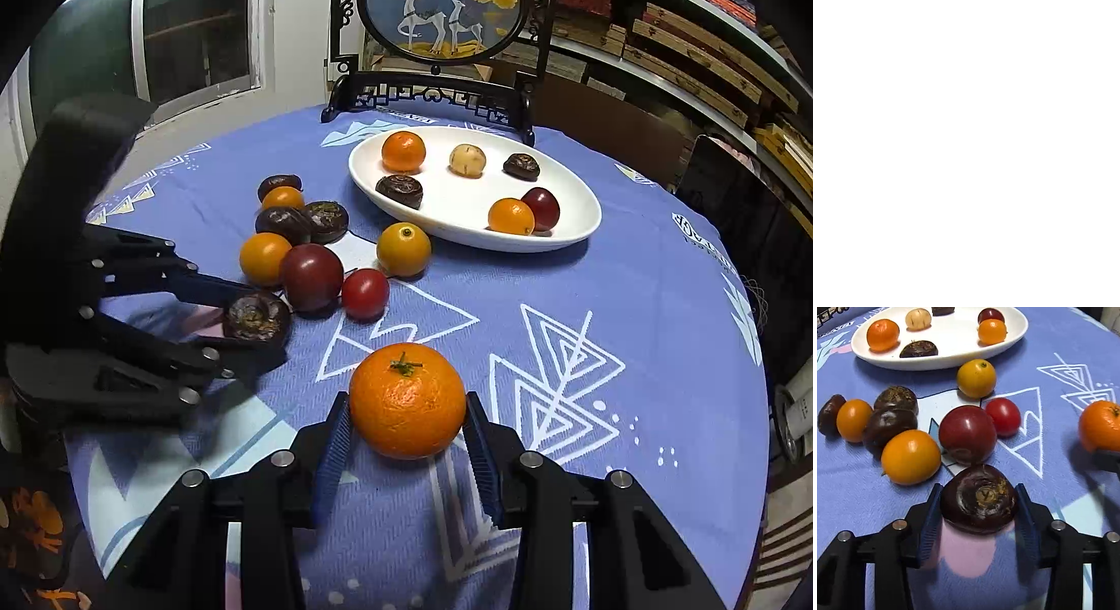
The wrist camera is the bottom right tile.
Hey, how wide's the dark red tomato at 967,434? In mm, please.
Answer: 37 mm
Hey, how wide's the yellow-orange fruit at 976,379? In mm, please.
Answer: 36 mm
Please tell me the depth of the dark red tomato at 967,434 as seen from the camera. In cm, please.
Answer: 11.7 cm
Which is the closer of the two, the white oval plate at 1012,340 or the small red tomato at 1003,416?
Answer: The small red tomato
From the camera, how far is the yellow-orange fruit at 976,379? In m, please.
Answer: 0.156 m
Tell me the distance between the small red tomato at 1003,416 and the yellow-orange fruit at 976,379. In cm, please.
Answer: 4.3 cm
